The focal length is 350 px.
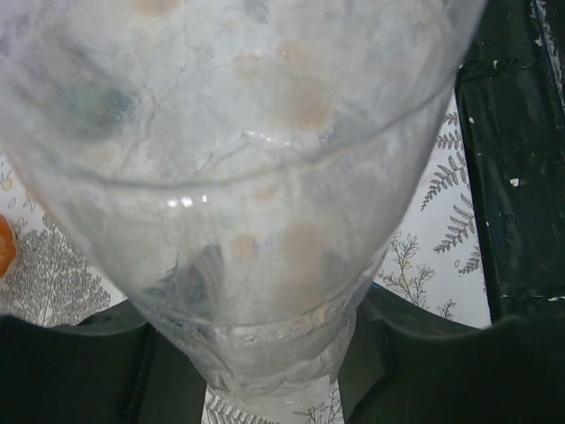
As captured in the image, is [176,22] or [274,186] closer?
[274,186]

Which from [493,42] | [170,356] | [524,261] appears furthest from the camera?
[493,42]

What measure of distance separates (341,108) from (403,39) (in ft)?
0.270

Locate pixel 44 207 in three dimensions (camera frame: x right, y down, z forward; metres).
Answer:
(-0.176, -0.006, 0.261)

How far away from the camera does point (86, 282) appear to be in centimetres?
24.5

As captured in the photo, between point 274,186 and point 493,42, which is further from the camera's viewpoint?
point 493,42

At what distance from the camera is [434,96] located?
263 mm

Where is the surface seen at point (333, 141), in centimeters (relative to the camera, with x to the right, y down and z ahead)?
(4.1, -5.2, 24.4)

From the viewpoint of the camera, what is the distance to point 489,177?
235 mm

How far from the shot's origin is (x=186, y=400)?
10.4 cm

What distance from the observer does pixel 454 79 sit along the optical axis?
26.3 cm

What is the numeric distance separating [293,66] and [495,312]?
0.219 m

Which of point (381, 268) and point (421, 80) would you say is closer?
point (381, 268)

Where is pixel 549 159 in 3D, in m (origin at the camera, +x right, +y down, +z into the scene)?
(0.186, -0.038, 0.232)

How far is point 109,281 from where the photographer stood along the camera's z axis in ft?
0.794

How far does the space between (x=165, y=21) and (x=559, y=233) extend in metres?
0.324

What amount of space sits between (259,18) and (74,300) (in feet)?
0.837

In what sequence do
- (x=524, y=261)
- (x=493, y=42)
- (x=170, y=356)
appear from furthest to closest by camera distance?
(x=493, y=42)
(x=524, y=261)
(x=170, y=356)

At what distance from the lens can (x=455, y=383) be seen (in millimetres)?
49

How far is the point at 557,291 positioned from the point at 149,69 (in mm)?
319

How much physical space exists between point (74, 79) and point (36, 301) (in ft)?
0.548

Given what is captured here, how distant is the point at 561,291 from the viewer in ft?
0.698

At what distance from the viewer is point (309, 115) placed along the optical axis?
0.250 m
